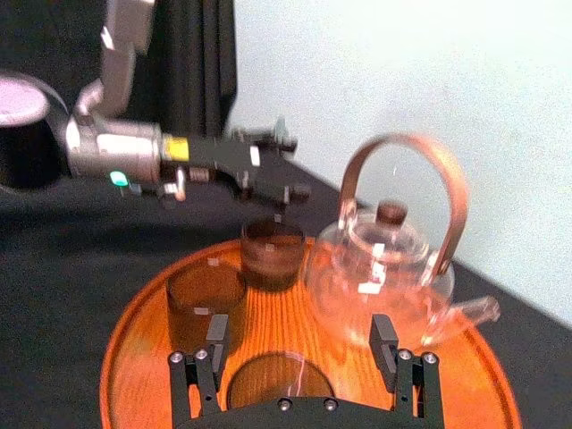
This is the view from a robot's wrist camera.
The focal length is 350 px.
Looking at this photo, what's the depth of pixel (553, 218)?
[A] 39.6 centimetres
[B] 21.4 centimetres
[A] 39.6 centimetres
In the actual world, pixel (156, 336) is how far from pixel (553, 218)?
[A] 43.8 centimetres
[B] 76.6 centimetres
[A] 43.8 centimetres
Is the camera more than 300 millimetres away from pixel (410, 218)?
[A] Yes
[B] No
[A] Yes
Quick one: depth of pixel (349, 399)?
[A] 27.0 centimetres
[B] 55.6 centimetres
[A] 27.0 centimetres
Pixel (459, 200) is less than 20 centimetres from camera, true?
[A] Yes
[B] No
[B] No
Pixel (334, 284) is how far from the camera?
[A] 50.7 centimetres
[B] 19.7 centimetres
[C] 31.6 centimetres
[C] 31.6 centimetres
